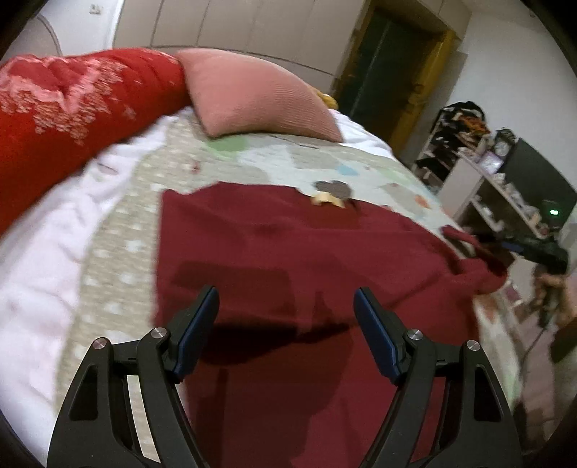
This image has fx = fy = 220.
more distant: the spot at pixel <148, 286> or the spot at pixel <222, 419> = The spot at pixel <148, 286>.
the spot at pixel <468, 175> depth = 1218 mm.
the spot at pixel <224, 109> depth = 339 mm.
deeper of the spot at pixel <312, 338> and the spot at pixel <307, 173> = The spot at pixel <307, 173>.
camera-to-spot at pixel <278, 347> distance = 150 mm.
